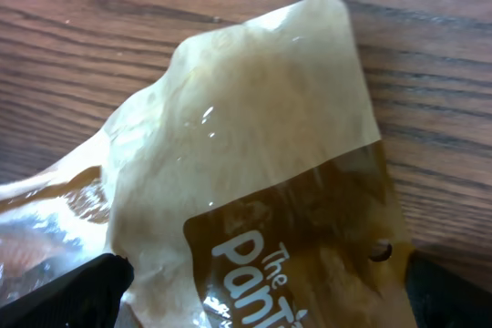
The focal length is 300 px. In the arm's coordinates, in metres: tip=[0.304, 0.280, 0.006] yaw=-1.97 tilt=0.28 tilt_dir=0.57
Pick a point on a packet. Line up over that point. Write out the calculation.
Packet: at (244, 191)
Going straight down, the gripper lands at: (266, 271)
Gap right in the picture ≈ -0.008 m
Gap up in the picture ≈ 0.025 m
Picture right, in the arm's axes = (cos(yaw), sin(yaw)) = (cos(-1.97), sin(-1.97)) = (-0.389, -0.921)
Picture up, in the arm's axes = (-sin(yaw), cos(yaw)) = (0.921, -0.389)
Move = gap right × picture right + gap up × picture up = -0.008 × (-0.389, -0.921) + 0.025 × (0.921, -0.389) = (0.026, -0.002) m
Goal = tip + move = (0.304, 0.280) + (0.026, -0.002) = (0.330, 0.278) m
Distance to move = √(0.026² + (-0.002)²) = 0.026 m
Lined up to begin with (within 0.02 m)? 0.026 ≥ 0.02, so no
